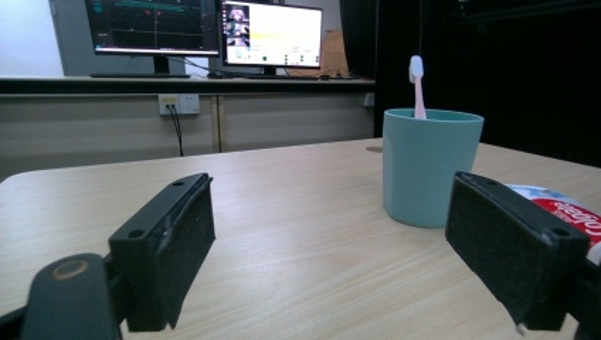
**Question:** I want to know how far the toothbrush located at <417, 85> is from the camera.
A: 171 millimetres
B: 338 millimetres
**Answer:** B

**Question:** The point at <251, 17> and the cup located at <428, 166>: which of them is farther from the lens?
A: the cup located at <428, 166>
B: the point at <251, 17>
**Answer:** B

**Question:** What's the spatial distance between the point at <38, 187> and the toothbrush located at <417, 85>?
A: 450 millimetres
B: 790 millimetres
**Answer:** A

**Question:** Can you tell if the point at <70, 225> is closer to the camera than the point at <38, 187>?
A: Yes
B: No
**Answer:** A

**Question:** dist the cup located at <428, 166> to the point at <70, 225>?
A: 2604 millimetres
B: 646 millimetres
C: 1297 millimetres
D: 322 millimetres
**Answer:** D

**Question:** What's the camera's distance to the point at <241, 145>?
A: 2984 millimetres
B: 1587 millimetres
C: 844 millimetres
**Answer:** B

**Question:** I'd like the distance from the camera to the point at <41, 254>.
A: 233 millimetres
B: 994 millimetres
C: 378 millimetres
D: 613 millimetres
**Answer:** A

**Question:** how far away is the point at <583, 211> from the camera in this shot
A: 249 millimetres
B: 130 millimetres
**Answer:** A

